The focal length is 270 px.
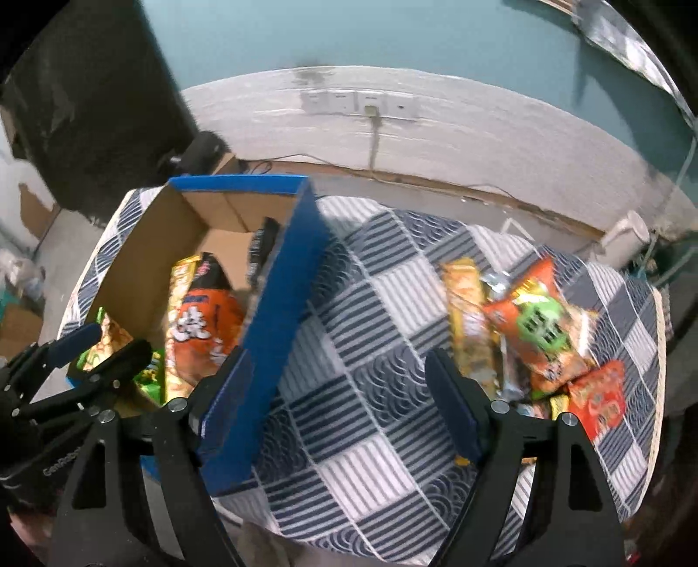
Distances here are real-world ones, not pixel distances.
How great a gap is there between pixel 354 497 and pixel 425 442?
9.1 cm

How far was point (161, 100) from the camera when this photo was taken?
64.7 centimetres

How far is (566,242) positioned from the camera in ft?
2.299

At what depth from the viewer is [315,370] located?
0.265 meters

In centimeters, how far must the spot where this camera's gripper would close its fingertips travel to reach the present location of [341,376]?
14.0

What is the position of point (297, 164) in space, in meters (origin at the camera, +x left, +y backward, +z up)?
(0.155, -0.950, 0.450)

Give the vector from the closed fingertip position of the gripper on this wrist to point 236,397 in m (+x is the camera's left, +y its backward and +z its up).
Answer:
(0.040, 0.039, -0.007)

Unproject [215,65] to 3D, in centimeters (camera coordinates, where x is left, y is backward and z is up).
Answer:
(40.0, -59.6, 71.0)

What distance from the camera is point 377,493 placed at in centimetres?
20.3

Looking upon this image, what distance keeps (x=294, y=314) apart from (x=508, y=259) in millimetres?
269

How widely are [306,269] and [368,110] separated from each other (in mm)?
618

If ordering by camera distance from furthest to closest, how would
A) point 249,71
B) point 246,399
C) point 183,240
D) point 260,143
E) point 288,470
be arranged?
point 260,143
point 249,71
point 183,240
point 288,470
point 246,399

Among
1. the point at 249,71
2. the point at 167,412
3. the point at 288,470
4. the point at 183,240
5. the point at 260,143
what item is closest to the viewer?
the point at 167,412

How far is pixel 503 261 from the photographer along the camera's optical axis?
0.967ft

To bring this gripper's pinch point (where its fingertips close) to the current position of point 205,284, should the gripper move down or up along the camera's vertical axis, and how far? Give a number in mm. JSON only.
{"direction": "up", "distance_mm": 35}

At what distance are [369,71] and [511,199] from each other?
2.030ft

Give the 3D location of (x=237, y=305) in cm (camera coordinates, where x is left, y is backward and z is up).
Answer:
(10.8, -27.5, -2.4)

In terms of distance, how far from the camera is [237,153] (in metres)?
0.970

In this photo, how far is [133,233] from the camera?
0.272 meters

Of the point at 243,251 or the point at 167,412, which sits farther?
the point at 243,251

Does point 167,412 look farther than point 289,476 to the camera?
No

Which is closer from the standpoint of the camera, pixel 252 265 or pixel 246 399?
pixel 246 399

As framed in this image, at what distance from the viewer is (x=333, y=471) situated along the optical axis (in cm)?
21.5

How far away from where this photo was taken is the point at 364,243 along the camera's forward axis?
1.041ft

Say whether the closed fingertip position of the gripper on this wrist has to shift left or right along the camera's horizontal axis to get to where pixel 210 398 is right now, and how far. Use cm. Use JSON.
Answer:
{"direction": "left", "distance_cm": 4.3}

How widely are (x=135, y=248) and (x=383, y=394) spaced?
1.149 feet

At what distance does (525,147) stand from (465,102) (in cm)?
22.5
